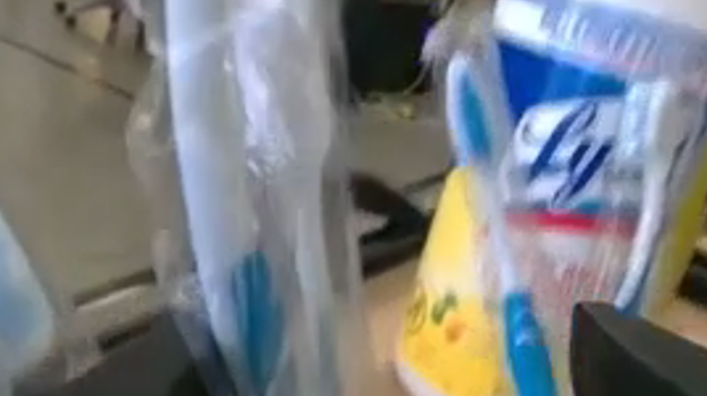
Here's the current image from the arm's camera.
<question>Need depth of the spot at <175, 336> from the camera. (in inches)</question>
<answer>3.6 in</answer>
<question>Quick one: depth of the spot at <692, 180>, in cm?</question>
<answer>30.9 cm</answer>
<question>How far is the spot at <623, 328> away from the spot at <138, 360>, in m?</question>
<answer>0.053 m</answer>
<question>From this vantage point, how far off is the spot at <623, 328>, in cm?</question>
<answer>9.6 cm</answer>
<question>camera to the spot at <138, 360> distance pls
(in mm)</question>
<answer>84 mm</answer>
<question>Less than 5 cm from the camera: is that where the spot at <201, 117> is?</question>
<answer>no</answer>
